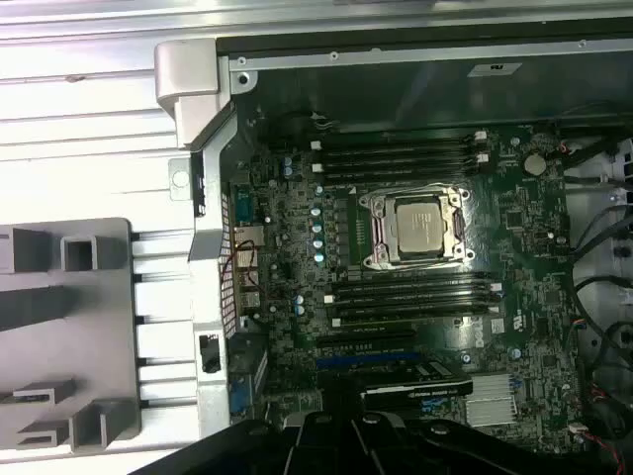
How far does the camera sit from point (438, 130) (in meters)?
0.36

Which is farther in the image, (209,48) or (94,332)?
(94,332)

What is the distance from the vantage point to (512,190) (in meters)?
0.36

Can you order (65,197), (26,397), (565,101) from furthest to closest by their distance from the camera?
(65,197)
(26,397)
(565,101)

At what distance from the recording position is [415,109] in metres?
0.32

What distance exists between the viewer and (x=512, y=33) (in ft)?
0.70

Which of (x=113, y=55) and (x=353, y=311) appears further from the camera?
(x=113, y=55)

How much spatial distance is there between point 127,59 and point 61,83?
2.66 inches

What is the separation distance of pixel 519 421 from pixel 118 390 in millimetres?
372

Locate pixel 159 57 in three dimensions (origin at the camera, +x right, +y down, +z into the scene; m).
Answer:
(-0.085, -0.101, 0.212)

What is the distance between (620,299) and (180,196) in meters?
0.40

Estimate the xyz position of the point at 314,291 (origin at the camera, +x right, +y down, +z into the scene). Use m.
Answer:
(-0.001, 0.044, 0.356)

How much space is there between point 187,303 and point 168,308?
0.02 m

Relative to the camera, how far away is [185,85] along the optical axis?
0.21 m

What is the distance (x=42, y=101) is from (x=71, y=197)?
0.325 feet

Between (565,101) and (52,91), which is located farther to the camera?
(52,91)

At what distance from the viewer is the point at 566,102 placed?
12.34 inches

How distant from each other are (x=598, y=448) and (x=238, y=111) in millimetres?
421

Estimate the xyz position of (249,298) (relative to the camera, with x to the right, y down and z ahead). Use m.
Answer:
(-0.056, 0.047, 0.339)

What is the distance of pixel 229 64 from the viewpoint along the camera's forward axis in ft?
0.69

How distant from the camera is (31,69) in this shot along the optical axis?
378 millimetres

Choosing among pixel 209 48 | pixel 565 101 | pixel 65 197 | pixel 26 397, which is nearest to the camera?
pixel 209 48

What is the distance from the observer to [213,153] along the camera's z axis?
224 mm
